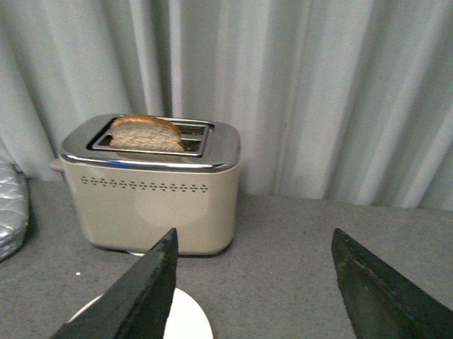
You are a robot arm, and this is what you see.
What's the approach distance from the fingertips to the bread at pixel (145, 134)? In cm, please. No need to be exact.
28

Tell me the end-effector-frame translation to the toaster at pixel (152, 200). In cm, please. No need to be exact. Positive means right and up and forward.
[-11, -16, 24]

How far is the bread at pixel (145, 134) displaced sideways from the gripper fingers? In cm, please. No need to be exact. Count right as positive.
-12

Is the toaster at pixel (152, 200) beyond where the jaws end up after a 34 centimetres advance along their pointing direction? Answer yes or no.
No

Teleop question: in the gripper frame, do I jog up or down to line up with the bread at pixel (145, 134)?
down

